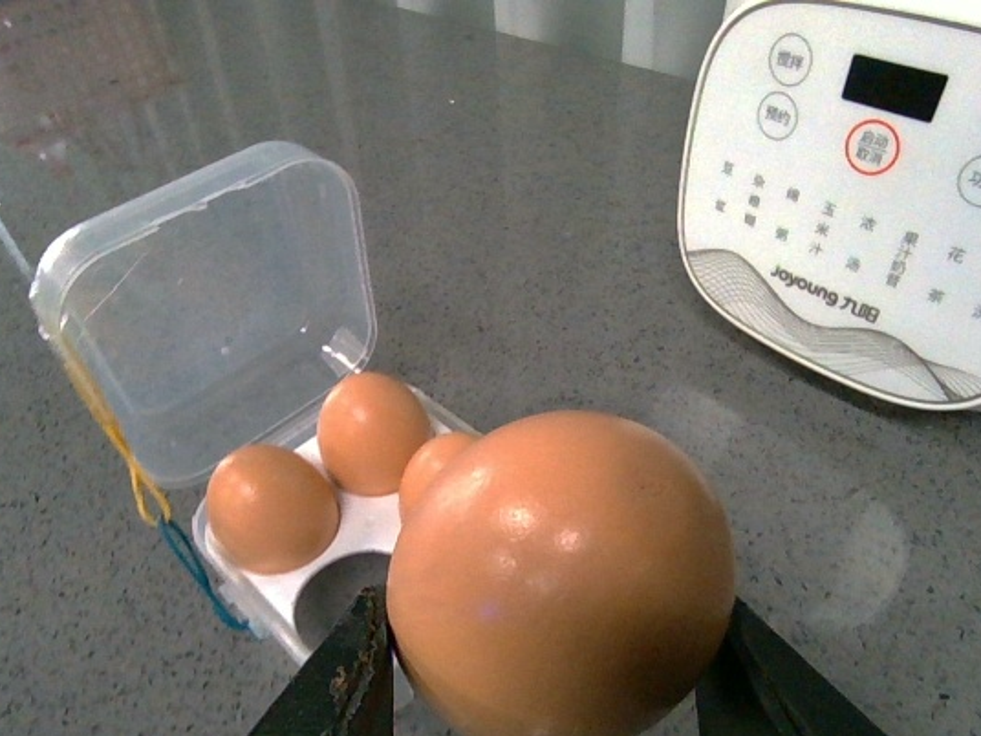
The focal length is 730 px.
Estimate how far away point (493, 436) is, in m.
0.09
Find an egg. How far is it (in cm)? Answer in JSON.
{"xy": [562, 586], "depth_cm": 7.8}
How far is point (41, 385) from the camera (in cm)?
36.7
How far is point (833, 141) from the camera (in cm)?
24.3
